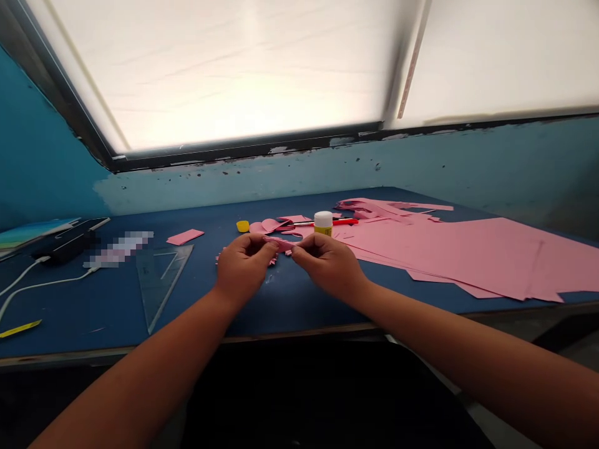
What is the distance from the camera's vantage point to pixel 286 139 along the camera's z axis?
2.199 ft

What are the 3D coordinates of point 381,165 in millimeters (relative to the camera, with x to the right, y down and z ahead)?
(301, -297, 823)

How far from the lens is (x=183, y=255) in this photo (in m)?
0.380

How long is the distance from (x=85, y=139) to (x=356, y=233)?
913 millimetres

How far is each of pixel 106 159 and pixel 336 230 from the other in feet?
2.697

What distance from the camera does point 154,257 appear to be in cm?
37.4

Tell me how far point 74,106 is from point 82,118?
42mm

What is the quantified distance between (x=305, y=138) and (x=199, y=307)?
0.715 meters

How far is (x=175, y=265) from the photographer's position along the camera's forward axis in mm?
345

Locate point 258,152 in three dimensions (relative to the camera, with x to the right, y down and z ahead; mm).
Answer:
(-148, -340, 682)

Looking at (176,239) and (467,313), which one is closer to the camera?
(467,313)

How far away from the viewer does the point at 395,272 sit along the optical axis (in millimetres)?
337

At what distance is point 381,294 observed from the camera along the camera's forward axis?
0.731 ft

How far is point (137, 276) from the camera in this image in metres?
0.308

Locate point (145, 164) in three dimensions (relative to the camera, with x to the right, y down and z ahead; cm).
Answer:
(-55.6, -29.0, 61.1)

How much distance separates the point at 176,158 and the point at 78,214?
1.675 feet

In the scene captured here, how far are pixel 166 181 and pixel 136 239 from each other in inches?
14.35

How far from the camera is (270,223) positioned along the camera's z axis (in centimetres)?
49.9

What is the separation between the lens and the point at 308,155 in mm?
734
